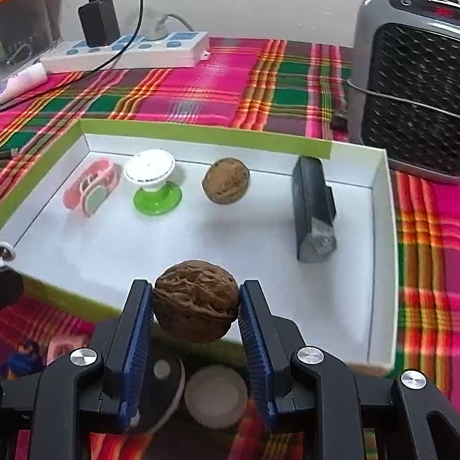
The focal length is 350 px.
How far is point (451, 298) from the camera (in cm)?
15.8
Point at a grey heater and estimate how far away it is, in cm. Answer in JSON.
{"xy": [428, 85], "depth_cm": 17.7}
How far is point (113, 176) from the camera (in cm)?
25.6
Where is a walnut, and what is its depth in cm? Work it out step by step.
Pixel: (195, 296)
Endpoints: (153, 298), (237, 304)
Apparent span = √((237 − 153)² + (304 − 298)²) = 84 px
Physical span ≈ 2.8 cm
Depth = focal length × physical span / apparent span = 350 × 2.8 / 84 = 11.7 cm
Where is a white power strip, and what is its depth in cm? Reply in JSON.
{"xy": [180, 49], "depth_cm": 40.0}
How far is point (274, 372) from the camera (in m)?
0.07
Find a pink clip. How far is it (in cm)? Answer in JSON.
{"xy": [95, 184], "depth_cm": 24.2}
